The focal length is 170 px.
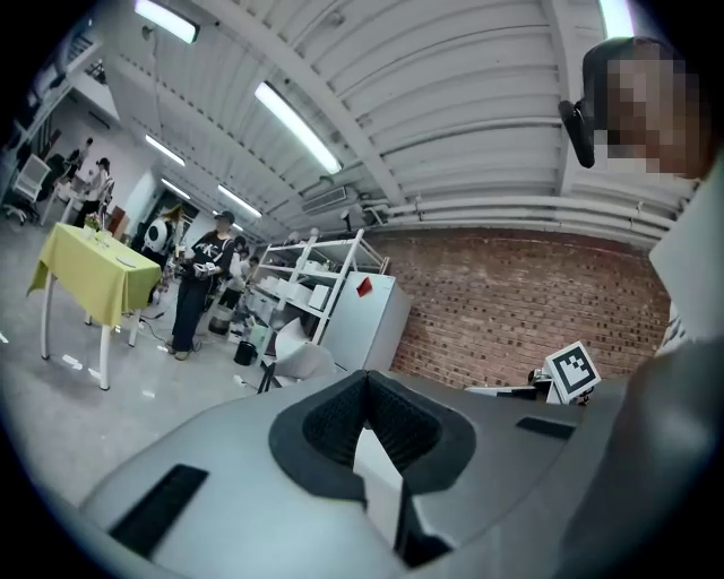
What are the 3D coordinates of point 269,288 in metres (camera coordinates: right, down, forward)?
(-1.565, 0.016, 2.605)

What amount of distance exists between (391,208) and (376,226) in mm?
507

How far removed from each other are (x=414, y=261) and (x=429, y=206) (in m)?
0.680

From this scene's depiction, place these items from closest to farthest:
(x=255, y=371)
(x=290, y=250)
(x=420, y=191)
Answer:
(x=255, y=371) → (x=420, y=191) → (x=290, y=250)

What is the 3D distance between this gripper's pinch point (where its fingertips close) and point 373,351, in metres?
1.299

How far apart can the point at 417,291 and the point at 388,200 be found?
4.216 ft

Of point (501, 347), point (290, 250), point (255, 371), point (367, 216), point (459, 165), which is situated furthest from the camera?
point (290, 250)

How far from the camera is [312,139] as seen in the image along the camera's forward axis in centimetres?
135.3

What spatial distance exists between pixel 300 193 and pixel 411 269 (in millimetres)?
2595

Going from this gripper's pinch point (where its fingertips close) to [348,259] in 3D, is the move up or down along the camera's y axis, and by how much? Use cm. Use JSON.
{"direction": "up", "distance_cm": 34.5}

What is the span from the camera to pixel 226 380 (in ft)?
4.347

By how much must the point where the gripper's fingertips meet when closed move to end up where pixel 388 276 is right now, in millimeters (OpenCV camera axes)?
(190, -150, 1316)

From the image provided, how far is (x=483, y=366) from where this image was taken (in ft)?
4.060

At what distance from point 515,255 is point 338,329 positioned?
6.255 feet

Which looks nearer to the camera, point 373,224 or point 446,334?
point 446,334

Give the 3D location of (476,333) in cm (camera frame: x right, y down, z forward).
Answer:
(102.6, 41.5, 138.5)

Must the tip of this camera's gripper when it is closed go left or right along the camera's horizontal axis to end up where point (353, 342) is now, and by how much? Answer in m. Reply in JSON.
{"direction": "left", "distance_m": 0.102}

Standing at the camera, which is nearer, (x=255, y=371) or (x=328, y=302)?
(x=328, y=302)

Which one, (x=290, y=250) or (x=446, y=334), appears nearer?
(x=446, y=334)

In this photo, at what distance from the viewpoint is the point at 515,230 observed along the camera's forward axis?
1.477m

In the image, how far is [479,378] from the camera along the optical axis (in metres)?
1.221

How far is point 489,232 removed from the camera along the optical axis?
64.97 inches

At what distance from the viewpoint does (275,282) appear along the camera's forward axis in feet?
8.433

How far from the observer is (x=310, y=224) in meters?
3.898

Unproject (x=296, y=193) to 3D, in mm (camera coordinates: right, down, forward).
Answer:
(-1306, -1811, 2924)

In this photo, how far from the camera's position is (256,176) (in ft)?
8.782

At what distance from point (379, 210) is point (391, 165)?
0.610 metres
